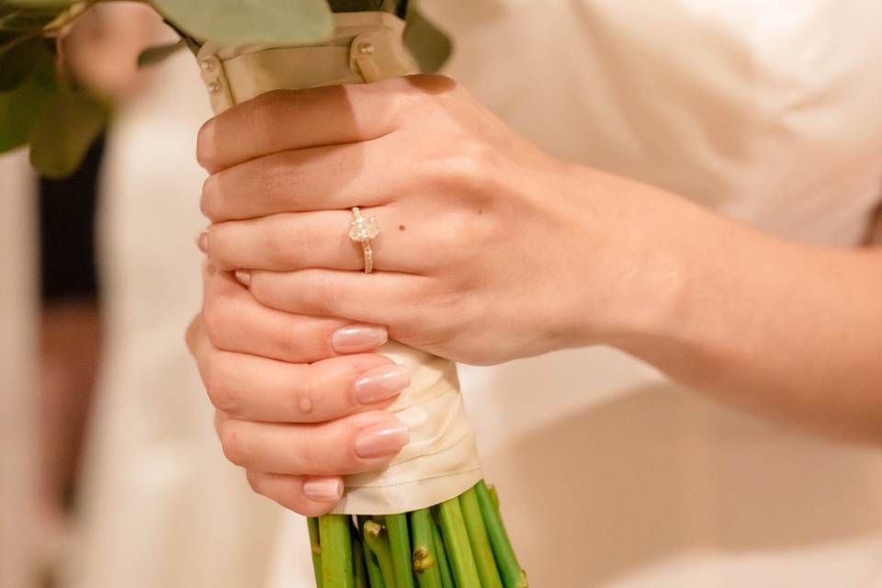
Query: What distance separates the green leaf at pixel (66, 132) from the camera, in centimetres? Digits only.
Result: 41.4
